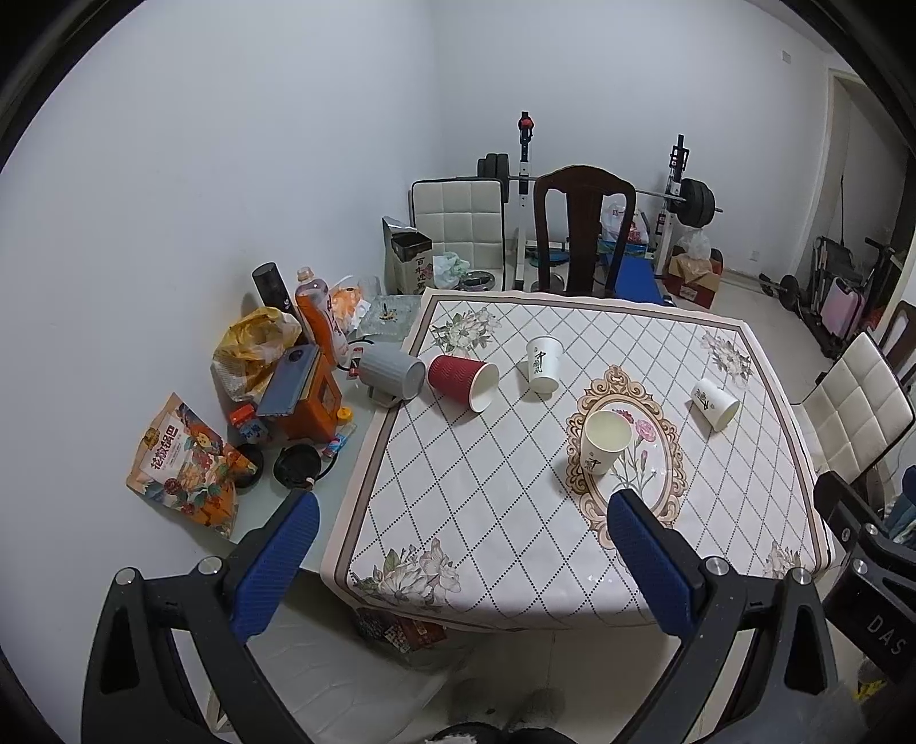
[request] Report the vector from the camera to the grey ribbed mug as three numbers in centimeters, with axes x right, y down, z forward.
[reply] -11.5, -2.0, 59.2
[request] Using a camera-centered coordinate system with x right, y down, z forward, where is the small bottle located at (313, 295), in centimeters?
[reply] -27.2, -17.0, 59.3
